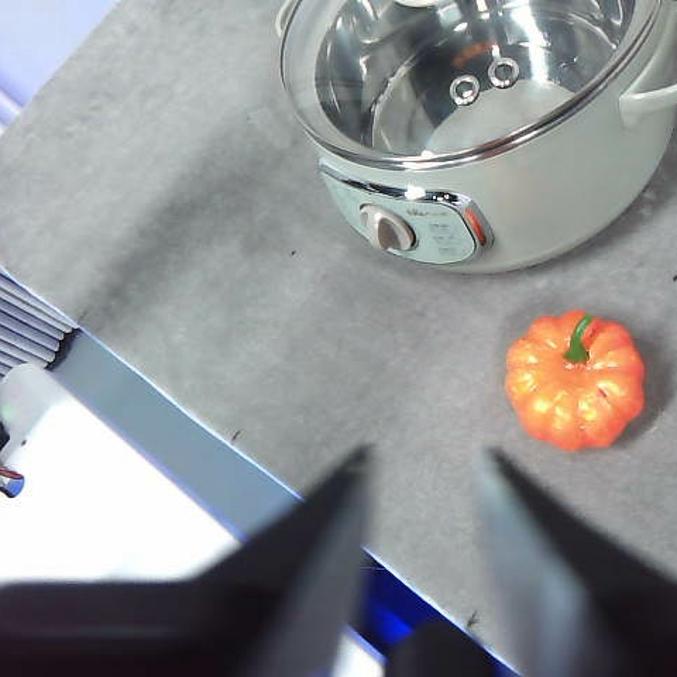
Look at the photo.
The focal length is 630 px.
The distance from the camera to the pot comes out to 36 centimetres.
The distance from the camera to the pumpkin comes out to 35 centimetres.
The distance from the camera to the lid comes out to 51 centimetres.
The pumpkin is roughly 8 centimetres across.
